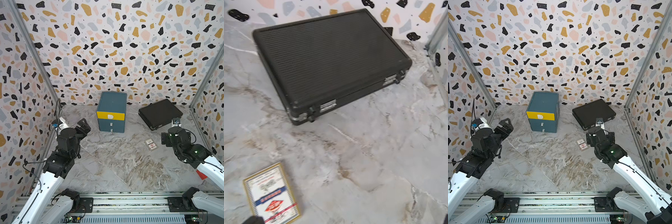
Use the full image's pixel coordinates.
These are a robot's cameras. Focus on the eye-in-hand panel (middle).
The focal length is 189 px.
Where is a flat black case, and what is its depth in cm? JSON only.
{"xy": [332, 64], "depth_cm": 38.1}
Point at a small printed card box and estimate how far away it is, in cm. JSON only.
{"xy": [272, 197], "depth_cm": 28.5}
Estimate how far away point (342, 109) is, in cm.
41.1
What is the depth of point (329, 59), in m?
0.387
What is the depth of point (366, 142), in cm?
38.5
